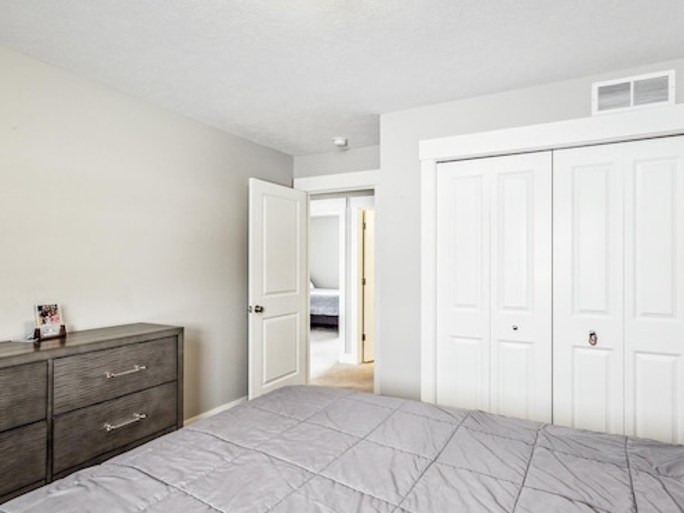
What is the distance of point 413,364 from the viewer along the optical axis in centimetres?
282

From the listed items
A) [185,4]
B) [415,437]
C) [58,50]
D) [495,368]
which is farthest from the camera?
[495,368]

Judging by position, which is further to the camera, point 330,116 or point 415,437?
point 330,116

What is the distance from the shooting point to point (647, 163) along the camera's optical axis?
7.17 feet

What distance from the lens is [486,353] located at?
2.62m

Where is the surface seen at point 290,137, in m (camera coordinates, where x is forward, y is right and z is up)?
(3.52, -0.44, 1.03)

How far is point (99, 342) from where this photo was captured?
2143mm

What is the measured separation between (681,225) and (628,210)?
26cm

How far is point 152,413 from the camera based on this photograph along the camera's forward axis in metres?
2.40

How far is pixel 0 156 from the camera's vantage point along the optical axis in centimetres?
215

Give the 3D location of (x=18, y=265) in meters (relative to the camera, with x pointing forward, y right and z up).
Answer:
(2.20, -1.69, -0.05)

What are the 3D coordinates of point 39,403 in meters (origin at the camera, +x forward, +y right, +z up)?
(1.90, -1.38, -0.67)

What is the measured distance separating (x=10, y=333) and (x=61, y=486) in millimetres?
1412

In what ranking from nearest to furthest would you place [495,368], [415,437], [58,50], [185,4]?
[415,437] < [185,4] < [58,50] < [495,368]

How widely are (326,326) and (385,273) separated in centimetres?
491

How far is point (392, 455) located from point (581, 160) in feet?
6.76

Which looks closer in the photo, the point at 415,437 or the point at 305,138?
the point at 415,437

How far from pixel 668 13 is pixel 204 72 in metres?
2.31

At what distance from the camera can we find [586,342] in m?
2.33

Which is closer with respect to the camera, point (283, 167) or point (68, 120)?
point (68, 120)

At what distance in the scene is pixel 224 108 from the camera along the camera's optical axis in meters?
2.91

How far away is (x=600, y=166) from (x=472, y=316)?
3.93ft

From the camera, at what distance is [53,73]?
2361 millimetres
